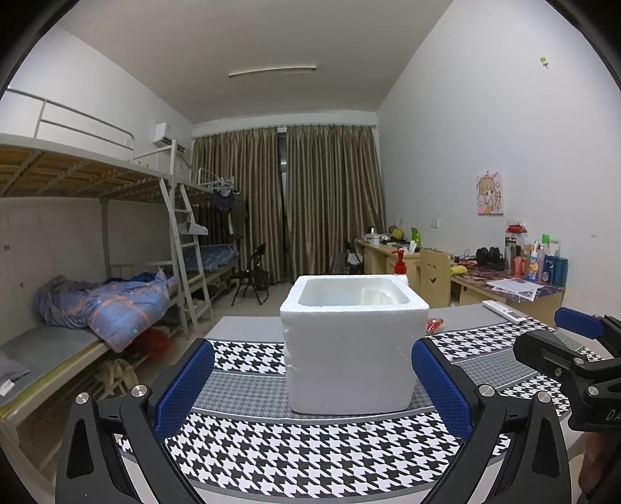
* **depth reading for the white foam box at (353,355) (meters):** 0.3
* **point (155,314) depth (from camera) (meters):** 1.2
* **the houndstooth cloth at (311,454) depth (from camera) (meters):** 0.2
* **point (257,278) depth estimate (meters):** 3.5
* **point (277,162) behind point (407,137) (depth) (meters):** 1.1
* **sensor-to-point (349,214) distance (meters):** 3.8
